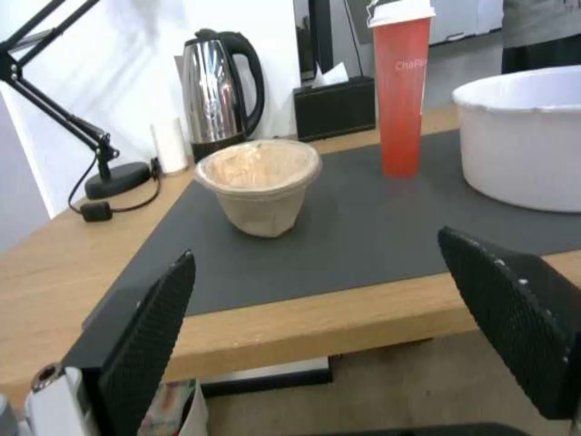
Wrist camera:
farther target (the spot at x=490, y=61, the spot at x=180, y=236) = The spot at x=490, y=61.
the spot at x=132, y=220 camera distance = 53.2 cm.
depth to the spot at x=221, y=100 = 72.7 cm.
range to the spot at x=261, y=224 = 36.7 cm.
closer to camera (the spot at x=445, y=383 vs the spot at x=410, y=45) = The spot at x=410, y=45.
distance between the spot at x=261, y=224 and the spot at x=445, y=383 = 117.5 cm.
